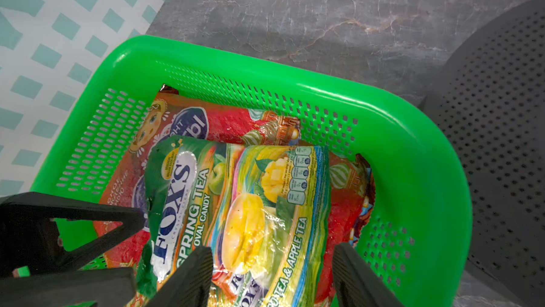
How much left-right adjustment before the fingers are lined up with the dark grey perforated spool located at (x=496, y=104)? My estimate is 14.5 cm to the right.
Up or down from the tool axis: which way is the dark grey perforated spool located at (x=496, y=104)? The gripper should go up.
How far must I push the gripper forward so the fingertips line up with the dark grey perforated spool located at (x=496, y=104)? Still 6.8 cm.
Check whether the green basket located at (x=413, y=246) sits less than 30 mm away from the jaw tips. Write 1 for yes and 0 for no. 0
